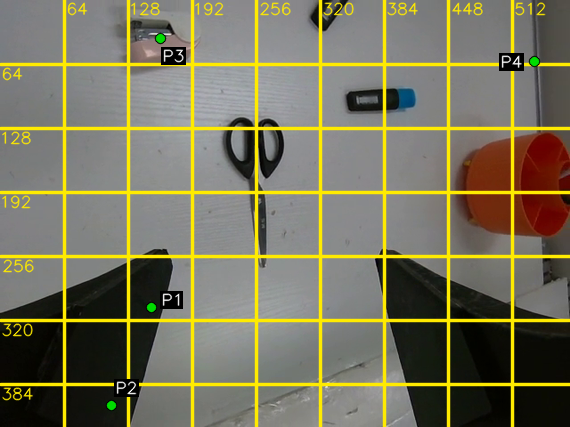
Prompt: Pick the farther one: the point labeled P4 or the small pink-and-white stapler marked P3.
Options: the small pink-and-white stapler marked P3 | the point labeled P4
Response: the point labeled P4

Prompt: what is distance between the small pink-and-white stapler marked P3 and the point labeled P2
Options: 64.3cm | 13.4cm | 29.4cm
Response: 29.4cm

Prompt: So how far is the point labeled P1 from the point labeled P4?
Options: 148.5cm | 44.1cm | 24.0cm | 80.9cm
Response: 80.9cm

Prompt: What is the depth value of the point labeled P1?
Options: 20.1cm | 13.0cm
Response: 13.0cm

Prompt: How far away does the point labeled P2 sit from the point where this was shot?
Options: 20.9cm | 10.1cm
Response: 10.1cm

